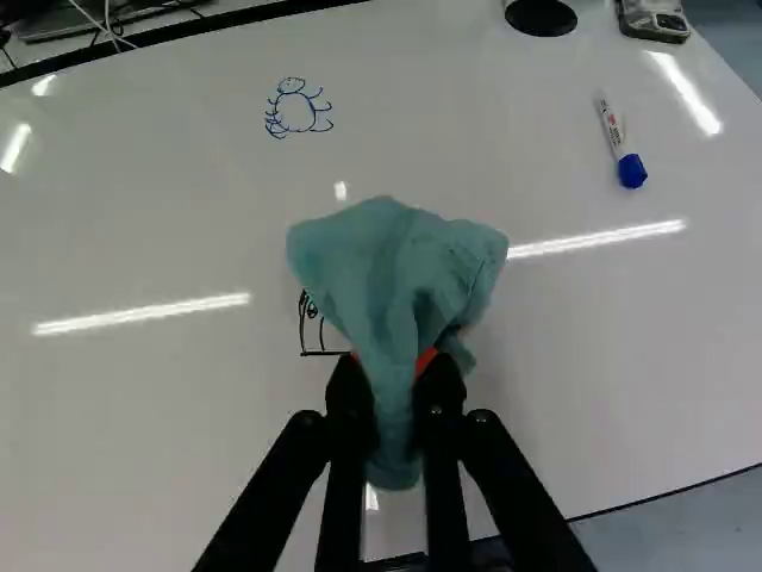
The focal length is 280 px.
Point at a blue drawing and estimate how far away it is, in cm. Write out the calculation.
Location: (294, 112)
Edges: (269, 109), (329, 104)
Size in pixels = √((329 − 269)² + (109 − 104)²) = 60 px
Physical size ≈ 6.8 cm
Distance = focal length × physical size / size in pixels = 280 × 6.8 / 60 = 31.7 cm
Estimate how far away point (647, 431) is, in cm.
19.1
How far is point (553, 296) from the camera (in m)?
0.227
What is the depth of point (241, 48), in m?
0.356
